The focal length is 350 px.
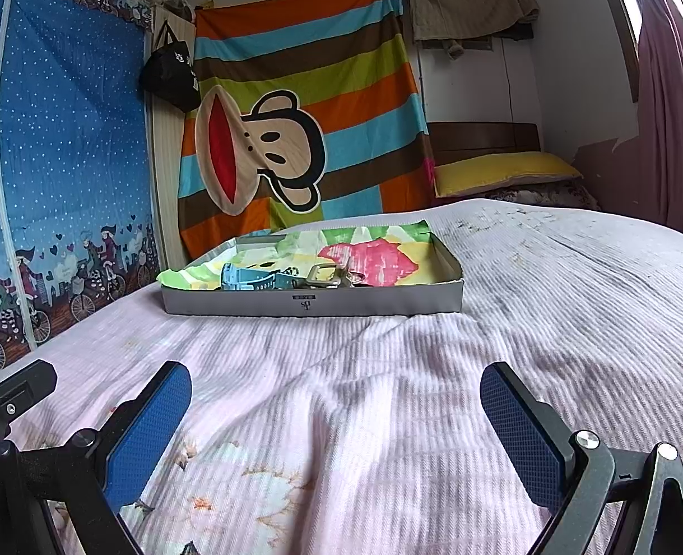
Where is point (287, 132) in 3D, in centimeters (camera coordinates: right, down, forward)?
(-27.6, -74.8, 165.8)

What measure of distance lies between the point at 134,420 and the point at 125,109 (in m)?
1.423

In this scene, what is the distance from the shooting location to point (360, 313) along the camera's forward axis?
35.1 cm

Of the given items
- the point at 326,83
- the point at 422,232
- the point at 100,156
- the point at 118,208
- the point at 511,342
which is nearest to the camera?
the point at 511,342

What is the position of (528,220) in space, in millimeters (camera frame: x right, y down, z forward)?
(329, -97, 535)

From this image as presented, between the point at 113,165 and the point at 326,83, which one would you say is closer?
the point at 113,165

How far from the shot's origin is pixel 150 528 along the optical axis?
0.353 ft

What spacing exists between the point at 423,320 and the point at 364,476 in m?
0.184

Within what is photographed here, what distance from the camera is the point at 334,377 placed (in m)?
0.258

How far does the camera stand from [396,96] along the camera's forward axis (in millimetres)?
1571

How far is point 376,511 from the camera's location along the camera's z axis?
0.443 feet

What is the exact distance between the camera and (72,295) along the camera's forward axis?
80.6 cm

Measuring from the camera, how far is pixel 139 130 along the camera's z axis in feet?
3.764

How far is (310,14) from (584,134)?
63.15 inches

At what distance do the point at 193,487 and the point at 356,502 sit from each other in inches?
3.09

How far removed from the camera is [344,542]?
116 millimetres

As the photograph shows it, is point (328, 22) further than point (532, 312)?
Yes

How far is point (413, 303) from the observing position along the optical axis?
1.123 ft

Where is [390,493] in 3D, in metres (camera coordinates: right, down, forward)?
(0.025, 0.106, 0.145)

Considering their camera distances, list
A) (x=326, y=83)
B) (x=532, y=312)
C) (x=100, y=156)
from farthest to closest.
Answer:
1. (x=326, y=83)
2. (x=100, y=156)
3. (x=532, y=312)

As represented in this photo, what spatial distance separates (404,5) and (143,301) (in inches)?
81.02

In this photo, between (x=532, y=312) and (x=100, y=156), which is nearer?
(x=532, y=312)

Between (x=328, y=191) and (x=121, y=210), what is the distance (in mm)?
980
